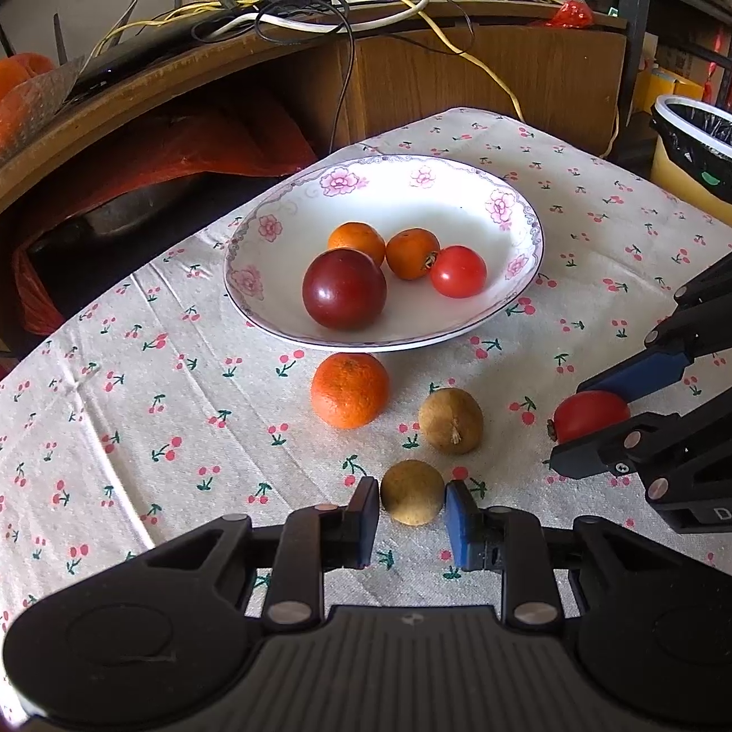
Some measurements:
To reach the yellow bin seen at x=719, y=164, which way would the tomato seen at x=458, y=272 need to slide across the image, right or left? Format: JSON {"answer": "right"}
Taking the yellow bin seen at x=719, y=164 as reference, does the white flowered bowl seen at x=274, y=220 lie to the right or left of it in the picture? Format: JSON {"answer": "left"}
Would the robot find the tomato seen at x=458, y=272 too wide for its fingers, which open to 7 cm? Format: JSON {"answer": false}
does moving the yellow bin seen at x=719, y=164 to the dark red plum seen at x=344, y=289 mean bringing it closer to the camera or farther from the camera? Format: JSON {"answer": "closer"}
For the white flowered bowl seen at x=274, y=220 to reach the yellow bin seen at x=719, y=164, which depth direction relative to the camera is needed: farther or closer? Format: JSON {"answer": "farther"}
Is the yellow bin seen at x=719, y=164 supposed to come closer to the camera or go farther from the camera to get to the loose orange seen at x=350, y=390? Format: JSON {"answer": "closer"}
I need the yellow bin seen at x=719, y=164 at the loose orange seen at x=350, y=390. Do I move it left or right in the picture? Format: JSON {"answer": "left"}
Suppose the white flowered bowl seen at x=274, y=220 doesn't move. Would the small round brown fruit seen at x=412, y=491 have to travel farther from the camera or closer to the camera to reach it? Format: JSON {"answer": "farther"}
